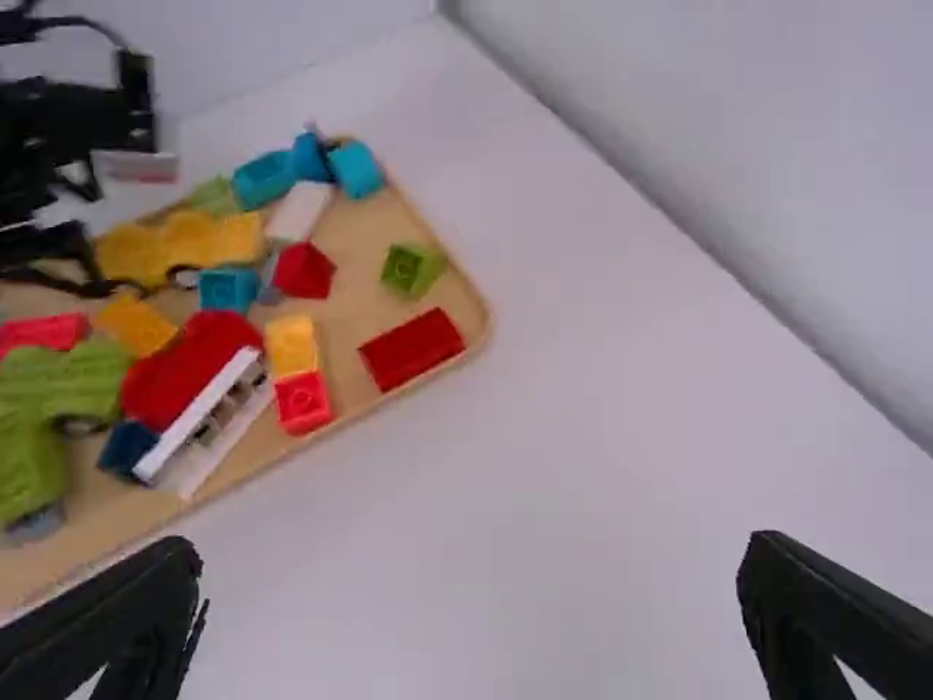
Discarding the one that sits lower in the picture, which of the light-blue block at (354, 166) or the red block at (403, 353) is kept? the light-blue block
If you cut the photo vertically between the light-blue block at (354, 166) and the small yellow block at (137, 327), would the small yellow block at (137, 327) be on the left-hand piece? yes
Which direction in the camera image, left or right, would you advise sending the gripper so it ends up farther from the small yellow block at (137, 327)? right
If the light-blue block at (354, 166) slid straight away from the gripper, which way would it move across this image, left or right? left
